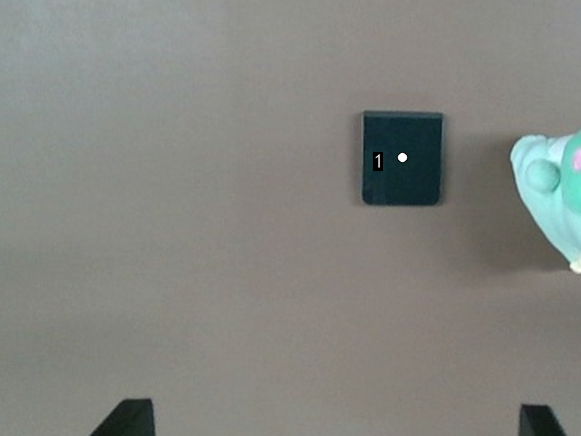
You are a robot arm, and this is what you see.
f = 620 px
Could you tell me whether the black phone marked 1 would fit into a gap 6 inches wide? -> yep
